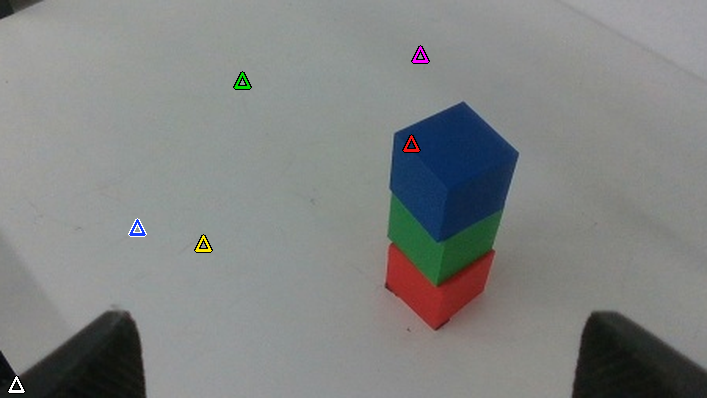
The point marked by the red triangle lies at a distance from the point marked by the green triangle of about 11 inches.
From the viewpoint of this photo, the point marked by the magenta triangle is 27 inches away.
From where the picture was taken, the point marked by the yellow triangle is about 21 inches away.
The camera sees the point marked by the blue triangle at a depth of 21 inches.
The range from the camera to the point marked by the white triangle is 3 inches.
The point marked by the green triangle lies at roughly 25 inches from the camera.
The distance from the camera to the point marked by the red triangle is 15 inches.
